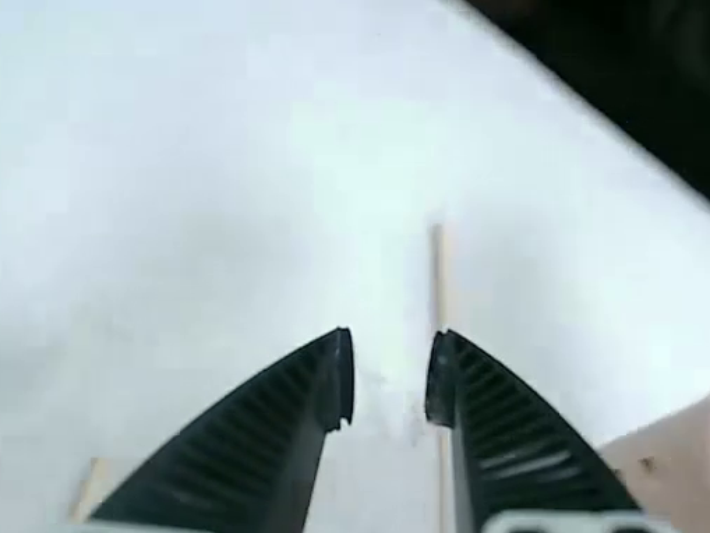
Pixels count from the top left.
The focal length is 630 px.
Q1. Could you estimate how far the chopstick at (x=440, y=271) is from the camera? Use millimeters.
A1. 324 millimetres

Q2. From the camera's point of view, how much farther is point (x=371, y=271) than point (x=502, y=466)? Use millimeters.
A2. 229 millimetres

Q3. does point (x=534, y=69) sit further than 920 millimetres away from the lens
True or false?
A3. false

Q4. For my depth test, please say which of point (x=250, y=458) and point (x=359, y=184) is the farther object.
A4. point (x=359, y=184)

